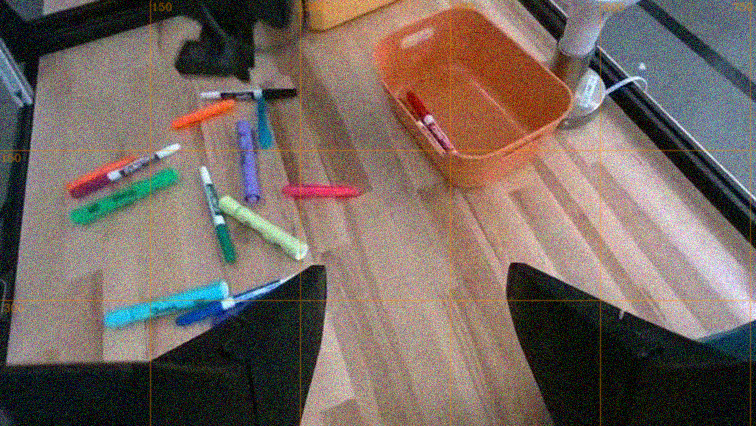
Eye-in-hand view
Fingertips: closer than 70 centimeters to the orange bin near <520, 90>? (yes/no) yes
